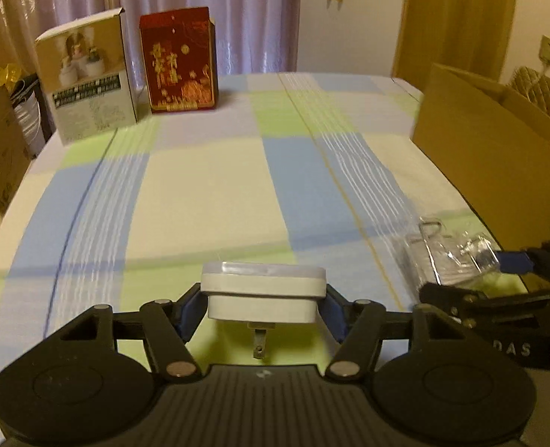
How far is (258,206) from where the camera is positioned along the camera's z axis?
0.862 feet

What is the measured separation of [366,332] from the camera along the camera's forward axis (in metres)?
0.08

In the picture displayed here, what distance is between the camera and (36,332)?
152 mm

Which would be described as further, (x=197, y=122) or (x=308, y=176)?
(x=197, y=122)

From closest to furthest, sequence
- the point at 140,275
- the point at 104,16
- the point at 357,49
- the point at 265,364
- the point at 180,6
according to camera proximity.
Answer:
1. the point at 265,364
2. the point at 140,275
3. the point at 104,16
4. the point at 357,49
5. the point at 180,6

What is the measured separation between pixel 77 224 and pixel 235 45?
4.129 feet

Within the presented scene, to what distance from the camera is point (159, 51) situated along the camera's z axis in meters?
0.31

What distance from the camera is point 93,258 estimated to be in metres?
0.21

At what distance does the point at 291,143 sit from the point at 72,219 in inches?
10.61

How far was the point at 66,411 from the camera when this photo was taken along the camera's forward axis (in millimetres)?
36

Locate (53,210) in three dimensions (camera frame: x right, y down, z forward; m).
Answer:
(-0.247, -0.014, 0.243)

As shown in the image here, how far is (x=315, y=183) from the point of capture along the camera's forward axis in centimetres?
28.9

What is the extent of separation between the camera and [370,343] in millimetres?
72

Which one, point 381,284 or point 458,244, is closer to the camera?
point 458,244

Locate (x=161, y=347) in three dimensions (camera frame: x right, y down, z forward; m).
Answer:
(-0.031, 0.035, 0.068)

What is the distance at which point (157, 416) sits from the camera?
1.67 inches

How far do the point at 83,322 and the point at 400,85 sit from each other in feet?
2.33

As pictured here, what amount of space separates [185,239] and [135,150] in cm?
17.4

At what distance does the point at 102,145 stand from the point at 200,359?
1.054 feet

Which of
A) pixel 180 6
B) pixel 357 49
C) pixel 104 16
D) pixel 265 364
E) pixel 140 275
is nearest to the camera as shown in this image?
pixel 265 364

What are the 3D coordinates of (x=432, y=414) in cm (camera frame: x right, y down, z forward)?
(3.3, 3.9, 4.1)

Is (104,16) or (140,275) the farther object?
(104,16)

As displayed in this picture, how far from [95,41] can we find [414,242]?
1.397 feet
